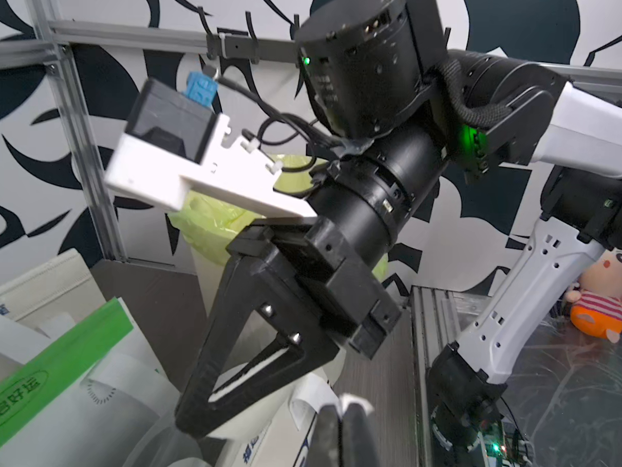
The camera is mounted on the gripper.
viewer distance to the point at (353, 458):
73 mm.
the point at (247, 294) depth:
165 mm.
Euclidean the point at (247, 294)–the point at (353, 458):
101 mm.
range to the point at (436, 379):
449 mm.
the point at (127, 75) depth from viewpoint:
691 mm.
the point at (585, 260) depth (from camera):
354 mm.
